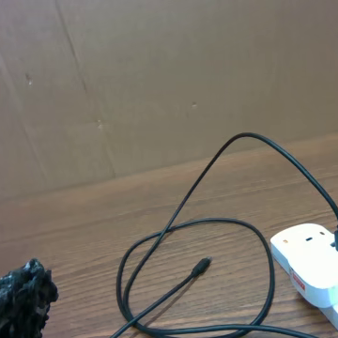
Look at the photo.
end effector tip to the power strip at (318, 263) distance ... 19.5 cm
